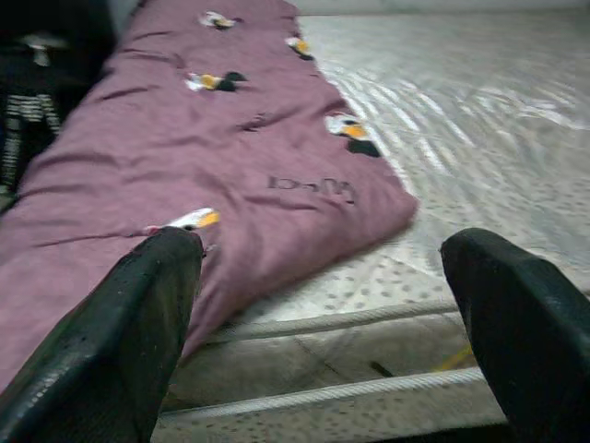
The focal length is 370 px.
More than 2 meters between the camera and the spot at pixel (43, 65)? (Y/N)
N
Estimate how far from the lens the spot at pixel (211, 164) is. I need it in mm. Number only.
487
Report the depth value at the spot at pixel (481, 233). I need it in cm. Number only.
9.2
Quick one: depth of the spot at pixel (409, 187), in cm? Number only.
49.5
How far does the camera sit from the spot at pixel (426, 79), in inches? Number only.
32.0
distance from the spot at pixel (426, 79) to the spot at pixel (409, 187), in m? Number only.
0.434
